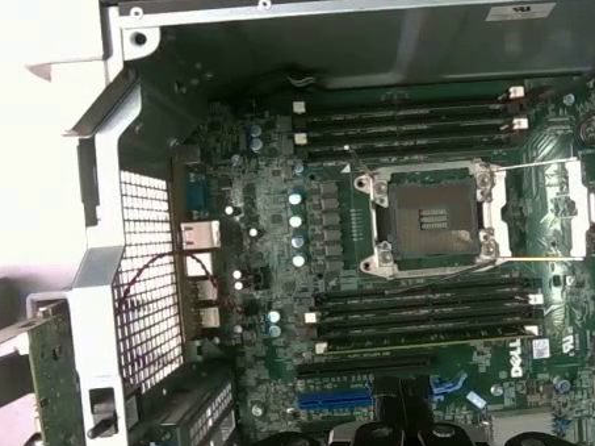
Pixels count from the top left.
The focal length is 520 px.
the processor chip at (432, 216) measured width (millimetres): 58
